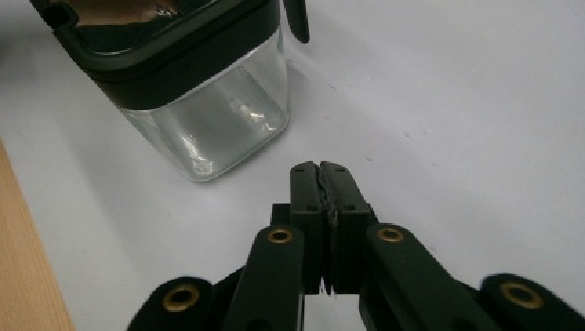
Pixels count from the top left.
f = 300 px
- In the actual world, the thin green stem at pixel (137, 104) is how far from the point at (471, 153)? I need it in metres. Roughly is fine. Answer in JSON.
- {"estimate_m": null}
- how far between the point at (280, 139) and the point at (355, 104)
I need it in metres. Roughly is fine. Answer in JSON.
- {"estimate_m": 0.05}
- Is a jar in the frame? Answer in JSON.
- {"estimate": true}
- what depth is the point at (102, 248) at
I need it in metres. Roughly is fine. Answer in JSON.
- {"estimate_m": 0.15}
